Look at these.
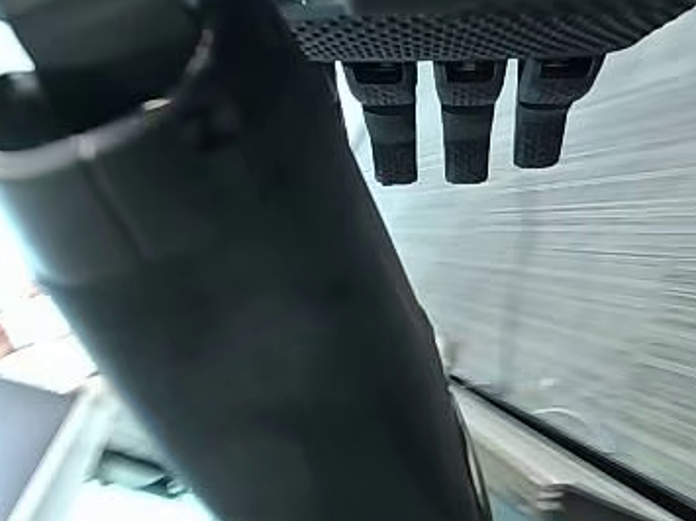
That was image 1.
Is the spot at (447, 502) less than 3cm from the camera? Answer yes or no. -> no
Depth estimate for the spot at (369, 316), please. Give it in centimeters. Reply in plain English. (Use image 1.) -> The scene depth at the spot at (369, 316) is 6.4cm.
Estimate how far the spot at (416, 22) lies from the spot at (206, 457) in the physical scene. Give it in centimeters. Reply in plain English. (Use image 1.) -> Between the spot at (206, 457) and the spot at (416, 22), the distance is 5.5cm.
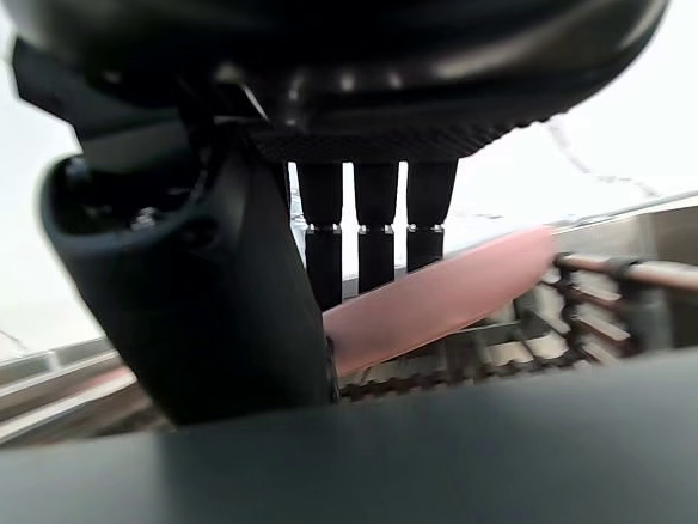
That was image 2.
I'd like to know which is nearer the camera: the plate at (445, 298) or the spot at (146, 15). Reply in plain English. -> Between the plate at (445, 298) and the spot at (146, 15), the lens is nearest to the spot at (146, 15).
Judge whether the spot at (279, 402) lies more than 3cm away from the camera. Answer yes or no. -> yes
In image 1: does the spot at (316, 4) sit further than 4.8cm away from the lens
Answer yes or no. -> yes
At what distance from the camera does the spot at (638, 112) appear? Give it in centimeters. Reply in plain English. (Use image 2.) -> The spot at (638, 112) appears at a camera distance of 38.7cm.
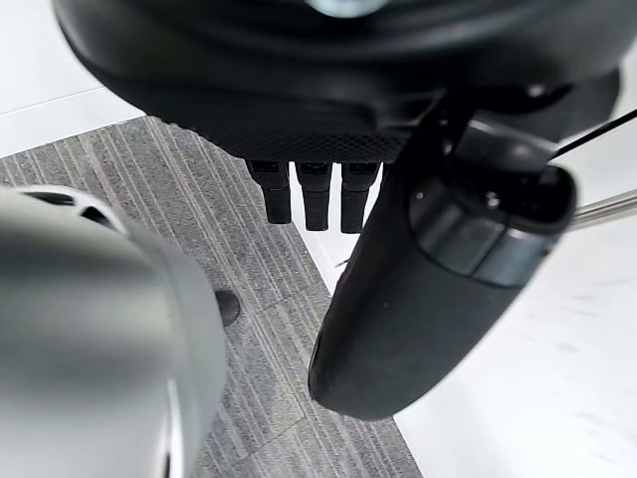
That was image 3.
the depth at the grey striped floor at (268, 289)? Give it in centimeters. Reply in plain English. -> Along the camera's viewing axis, the grey striped floor at (268, 289) is 56.9cm out.
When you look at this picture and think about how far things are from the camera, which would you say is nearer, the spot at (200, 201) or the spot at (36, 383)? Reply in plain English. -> Of the spot at (200, 201) and the spot at (36, 383), the one in front from the camera's view is the spot at (36, 383).
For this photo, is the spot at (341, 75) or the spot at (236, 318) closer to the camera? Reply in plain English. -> Of the spot at (341, 75) and the spot at (236, 318), the one in front from the camera's view is the spot at (341, 75).
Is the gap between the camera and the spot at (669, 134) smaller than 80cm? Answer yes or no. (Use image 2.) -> yes
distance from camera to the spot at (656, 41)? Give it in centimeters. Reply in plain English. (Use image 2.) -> The spot at (656, 41) appears at a camera distance of 38.1cm.
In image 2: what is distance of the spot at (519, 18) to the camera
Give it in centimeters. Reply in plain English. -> The estimated depth of the spot at (519, 18) from the camera is 4.3cm.
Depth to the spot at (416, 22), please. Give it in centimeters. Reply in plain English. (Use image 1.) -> Seen from the camera, the spot at (416, 22) lies at a depth of 7.1cm.
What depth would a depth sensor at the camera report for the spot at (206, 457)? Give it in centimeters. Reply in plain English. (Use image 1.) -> Looking through the camera, the spot at (206, 457) is about 6.6cm away.
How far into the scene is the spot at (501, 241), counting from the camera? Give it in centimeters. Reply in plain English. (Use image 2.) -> The spot at (501, 241) has a depth from the camera of 13.6cm.
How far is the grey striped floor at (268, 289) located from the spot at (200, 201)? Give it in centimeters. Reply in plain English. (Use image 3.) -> The estimated distance from the spot at (200, 201) to the grey striped floor at (268, 289) is 21.0cm.
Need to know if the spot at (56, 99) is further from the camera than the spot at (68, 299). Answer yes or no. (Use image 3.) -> yes
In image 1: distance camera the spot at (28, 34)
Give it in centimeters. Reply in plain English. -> The distance between the lens and the spot at (28, 34) is 5.5cm.
